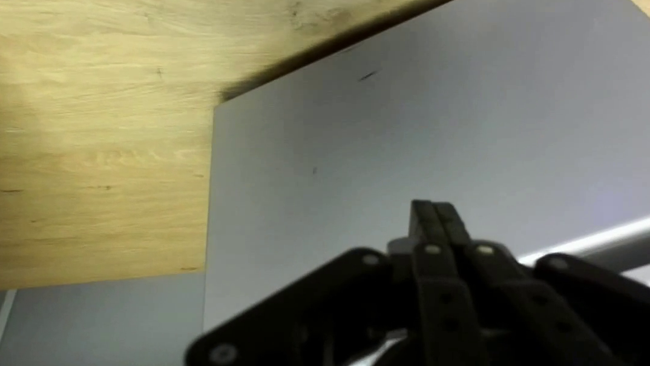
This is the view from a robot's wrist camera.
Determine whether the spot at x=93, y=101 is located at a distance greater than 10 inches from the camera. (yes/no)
Yes

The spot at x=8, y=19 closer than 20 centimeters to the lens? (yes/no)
No

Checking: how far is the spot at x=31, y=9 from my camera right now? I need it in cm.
Roughly 42.3 centimeters from the viewpoint.

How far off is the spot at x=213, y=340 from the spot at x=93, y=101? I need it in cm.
Somewhere around 48.7 centimeters.

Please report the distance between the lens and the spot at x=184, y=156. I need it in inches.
I'd estimate 23.0 inches.

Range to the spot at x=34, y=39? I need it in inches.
Approximately 17.5 inches.

